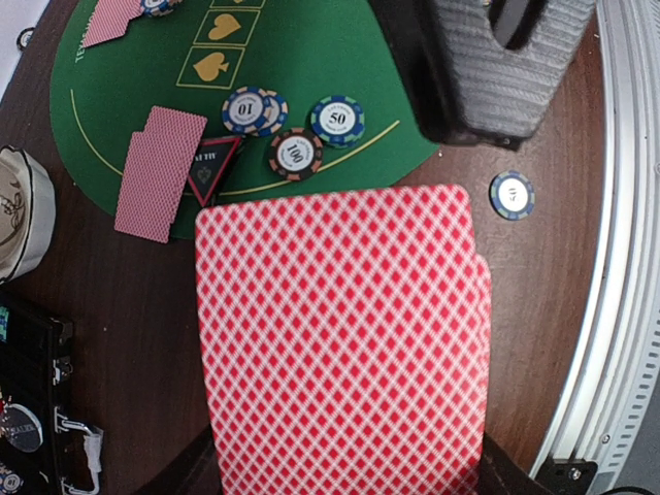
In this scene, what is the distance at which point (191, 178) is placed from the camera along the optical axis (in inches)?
9.76

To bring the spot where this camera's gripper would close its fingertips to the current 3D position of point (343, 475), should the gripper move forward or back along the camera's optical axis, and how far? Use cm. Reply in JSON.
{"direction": "back", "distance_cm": 2.5}

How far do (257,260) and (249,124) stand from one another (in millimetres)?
203

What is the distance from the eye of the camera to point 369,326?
71mm

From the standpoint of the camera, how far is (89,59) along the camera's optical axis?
0.871 feet

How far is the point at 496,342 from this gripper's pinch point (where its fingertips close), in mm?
201

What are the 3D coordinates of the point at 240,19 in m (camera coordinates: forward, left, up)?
(0.259, 0.090, 0.220)

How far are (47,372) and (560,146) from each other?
0.505m

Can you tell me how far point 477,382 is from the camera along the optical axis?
0.068 meters

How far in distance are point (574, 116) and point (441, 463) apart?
1.043ft

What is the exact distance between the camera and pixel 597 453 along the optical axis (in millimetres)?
240

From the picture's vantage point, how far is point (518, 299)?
250mm

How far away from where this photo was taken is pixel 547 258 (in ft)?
0.819

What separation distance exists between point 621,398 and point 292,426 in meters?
0.346

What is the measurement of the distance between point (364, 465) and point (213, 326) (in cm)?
4.7

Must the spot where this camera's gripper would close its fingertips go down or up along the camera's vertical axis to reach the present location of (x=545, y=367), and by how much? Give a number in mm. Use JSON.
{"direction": "down", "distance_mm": 40}

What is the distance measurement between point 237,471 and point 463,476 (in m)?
0.054

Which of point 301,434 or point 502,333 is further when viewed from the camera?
point 502,333

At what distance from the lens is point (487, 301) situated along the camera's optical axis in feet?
0.229

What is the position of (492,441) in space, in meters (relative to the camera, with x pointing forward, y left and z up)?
(0.069, -0.037, -0.044)

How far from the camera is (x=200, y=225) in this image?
77mm

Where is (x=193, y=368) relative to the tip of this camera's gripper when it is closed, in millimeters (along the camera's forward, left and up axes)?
(167, 121, -38)

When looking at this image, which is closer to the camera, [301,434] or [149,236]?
[301,434]

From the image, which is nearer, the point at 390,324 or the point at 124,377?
the point at 390,324

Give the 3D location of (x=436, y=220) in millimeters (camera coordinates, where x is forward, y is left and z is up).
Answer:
(71, -21, 8)
